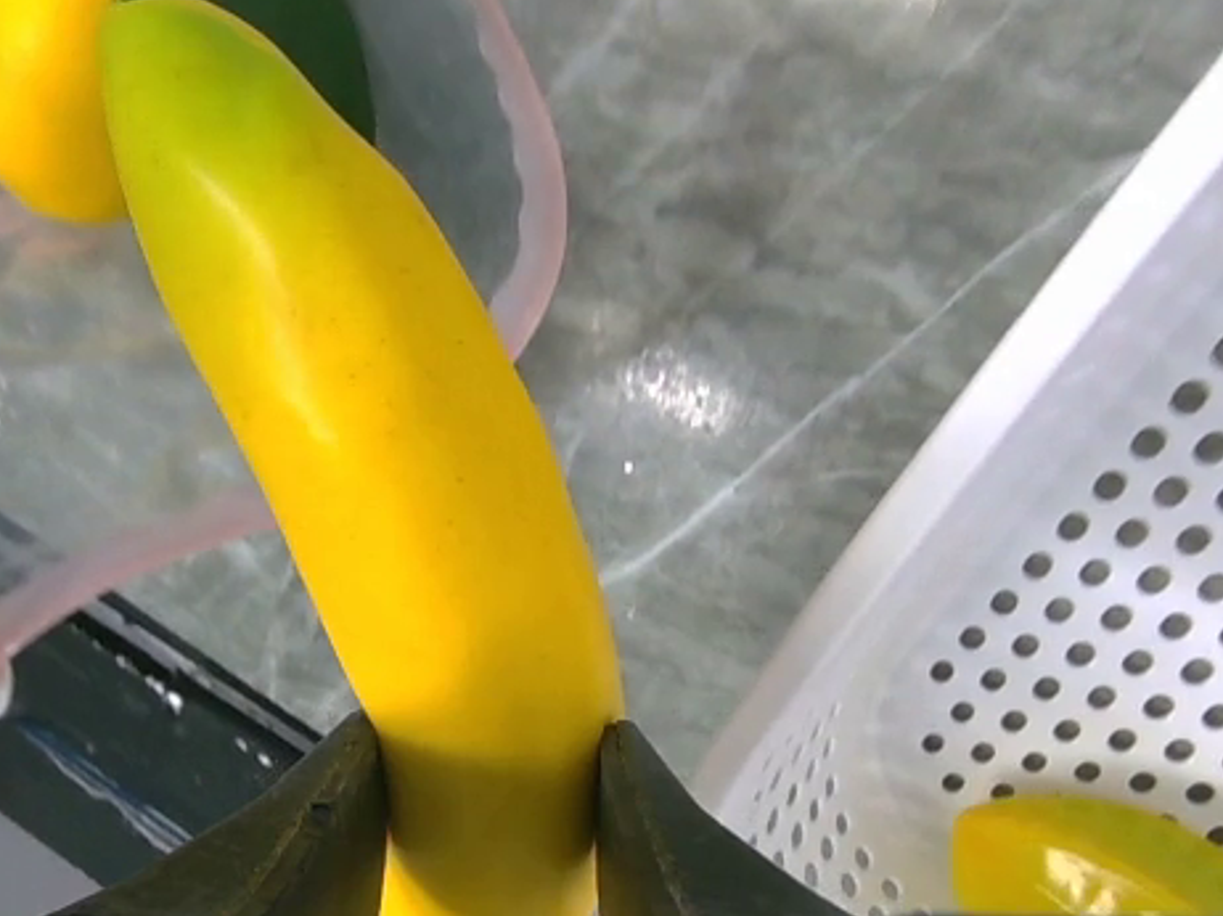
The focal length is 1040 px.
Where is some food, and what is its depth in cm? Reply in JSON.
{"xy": [1033, 853], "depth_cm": 24.1}
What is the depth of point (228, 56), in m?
0.114
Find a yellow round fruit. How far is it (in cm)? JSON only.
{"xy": [22, 64], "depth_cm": 25.5}
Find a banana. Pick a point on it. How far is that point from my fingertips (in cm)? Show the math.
Where the fingertips would meet: at (490, 737), depth ≈ 14.9 cm
Banana: at (329, 316), depth ≈ 11.1 cm
Forward = object depth − fingertip depth = 11.1 − 14.9 = -3.8 cm
Right of the fingertips ≈ -1.6 cm
Down from the fingertips ≈ -4.9 cm
Total distance = √(forward² + right² + down²) = √((-3.8)² + (-1.6)² + (-4.9)²) = 6.4 cm
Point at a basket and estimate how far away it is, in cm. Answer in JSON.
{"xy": [1094, 599], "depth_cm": 24.4}
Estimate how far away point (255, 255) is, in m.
0.110
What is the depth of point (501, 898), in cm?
14.1
